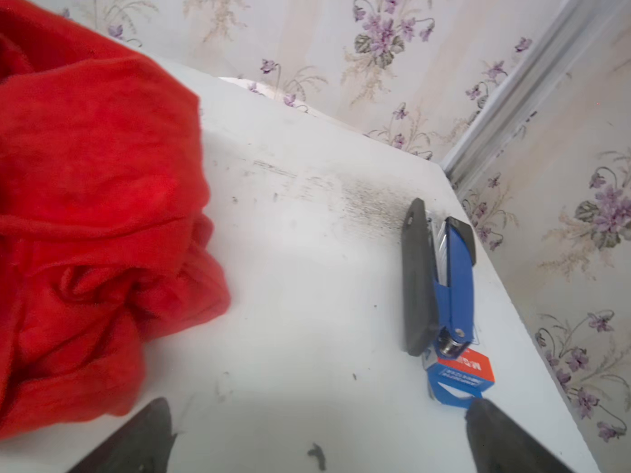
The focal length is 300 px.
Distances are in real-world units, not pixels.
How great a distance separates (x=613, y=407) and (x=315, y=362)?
31.4 centimetres

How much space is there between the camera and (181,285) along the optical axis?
0.539 ft

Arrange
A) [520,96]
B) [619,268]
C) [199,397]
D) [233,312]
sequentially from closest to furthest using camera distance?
[199,397] < [233,312] < [619,268] < [520,96]

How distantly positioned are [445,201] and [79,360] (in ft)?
1.345

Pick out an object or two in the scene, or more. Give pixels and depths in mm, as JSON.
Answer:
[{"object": "blue stapler", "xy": [446, 272], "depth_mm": 253}]

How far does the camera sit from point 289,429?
164 millimetres

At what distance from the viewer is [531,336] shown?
1.238ft

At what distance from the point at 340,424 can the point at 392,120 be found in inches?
17.02

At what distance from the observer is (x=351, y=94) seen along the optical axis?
1.520 ft

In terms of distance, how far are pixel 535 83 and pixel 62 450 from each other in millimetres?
591

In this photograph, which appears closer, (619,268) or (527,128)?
(619,268)

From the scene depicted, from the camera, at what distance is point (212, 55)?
41.8cm

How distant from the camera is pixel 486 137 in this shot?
19.22 inches

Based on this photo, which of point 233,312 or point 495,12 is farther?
point 495,12

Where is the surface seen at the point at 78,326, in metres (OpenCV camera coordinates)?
(-0.101, 0.036, 0.129)

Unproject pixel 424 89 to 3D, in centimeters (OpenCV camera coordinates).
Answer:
(16.5, -20.9, 46.4)

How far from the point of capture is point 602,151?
0.351m

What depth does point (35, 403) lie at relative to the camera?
111 mm
